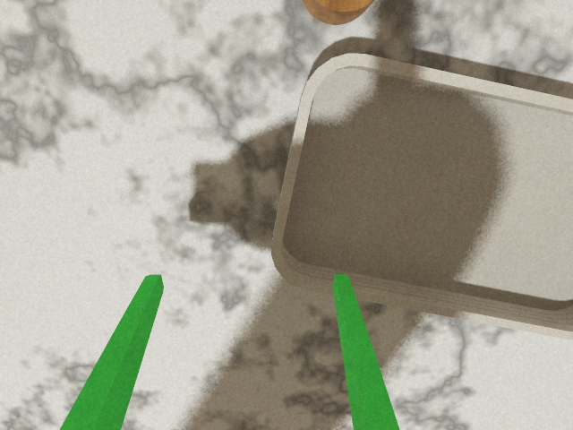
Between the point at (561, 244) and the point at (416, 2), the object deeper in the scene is the point at (561, 244).
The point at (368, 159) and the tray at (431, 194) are 3.0 cm apart.
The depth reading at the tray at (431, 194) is 14.9 cm.
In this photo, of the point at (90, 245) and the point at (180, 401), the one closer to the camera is the point at (90, 245).
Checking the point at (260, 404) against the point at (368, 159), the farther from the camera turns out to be the point at (260, 404).
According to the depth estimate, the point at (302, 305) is 17.1 cm from the camera.
